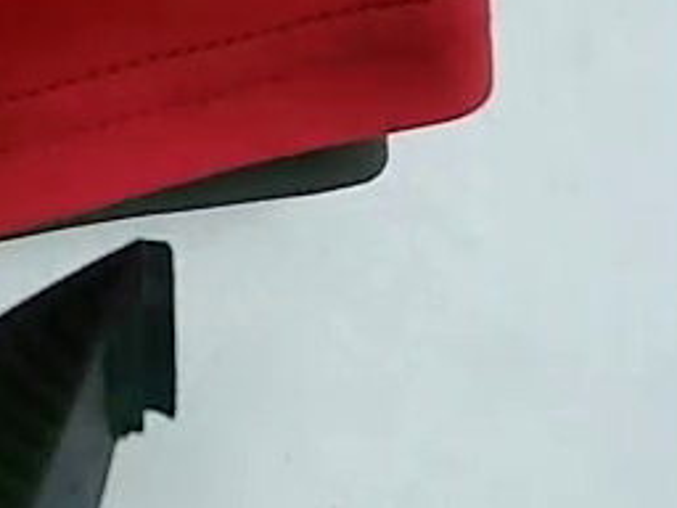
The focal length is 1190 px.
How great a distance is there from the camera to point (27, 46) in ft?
0.45

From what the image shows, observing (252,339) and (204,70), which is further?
(252,339)

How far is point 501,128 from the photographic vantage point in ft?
0.66

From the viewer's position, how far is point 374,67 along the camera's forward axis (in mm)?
147

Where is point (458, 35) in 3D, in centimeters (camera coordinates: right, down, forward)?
(1.5, -2.7, 14.7)

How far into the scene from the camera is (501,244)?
20.9 centimetres

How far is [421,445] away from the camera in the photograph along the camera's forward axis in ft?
0.71

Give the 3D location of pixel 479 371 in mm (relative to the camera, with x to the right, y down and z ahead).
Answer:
(25, 20, 216)

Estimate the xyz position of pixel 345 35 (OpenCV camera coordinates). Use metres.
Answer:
(0.001, -0.027, 0.145)

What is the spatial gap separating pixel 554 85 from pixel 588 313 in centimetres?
4.2

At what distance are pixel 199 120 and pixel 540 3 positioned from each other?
7.6 centimetres

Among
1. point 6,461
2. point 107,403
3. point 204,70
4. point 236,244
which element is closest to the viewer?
point 6,461

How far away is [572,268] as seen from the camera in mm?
214

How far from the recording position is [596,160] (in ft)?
0.69

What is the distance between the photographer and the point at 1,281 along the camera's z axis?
188mm

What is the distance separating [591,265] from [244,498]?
7.3 cm

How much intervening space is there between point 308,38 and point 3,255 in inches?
2.76

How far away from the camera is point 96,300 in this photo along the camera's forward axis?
0.12 metres

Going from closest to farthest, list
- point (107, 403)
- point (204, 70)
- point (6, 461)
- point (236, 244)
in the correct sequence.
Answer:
1. point (6, 461)
2. point (107, 403)
3. point (204, 70)
4. point (236, 244)

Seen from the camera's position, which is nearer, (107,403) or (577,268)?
(107,403)

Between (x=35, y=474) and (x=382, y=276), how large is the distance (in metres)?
0.11

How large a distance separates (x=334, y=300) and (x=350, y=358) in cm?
1.1

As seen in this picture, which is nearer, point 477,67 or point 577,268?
point 477,67
